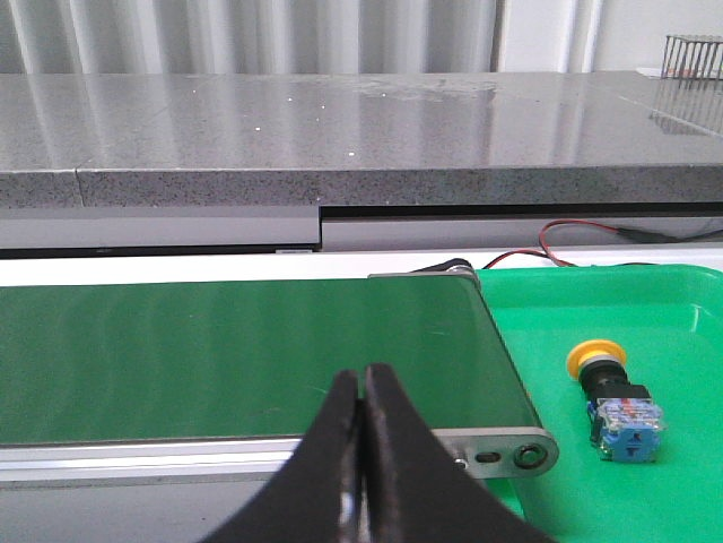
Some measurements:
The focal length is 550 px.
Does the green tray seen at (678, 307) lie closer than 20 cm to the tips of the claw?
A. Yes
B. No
B. No
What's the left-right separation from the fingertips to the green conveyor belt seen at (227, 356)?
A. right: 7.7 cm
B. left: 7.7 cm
B. left: 7.7 cm
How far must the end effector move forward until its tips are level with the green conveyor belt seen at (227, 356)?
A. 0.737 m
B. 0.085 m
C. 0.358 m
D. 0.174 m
D. 0.174 m
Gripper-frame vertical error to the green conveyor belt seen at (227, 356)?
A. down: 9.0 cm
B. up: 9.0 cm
A. down: 9.0 cm
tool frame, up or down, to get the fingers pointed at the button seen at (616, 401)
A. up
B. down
B. down
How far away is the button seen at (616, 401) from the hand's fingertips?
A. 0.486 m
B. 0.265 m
B. 0.265 m
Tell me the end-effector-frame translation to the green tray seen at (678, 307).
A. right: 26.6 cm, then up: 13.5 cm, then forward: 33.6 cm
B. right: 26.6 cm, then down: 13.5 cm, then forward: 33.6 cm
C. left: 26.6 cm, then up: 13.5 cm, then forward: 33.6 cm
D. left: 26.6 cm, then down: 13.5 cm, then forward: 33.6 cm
B. right: 26.6 cm, then down: 13.5 cm, then forward: 33.6 cm
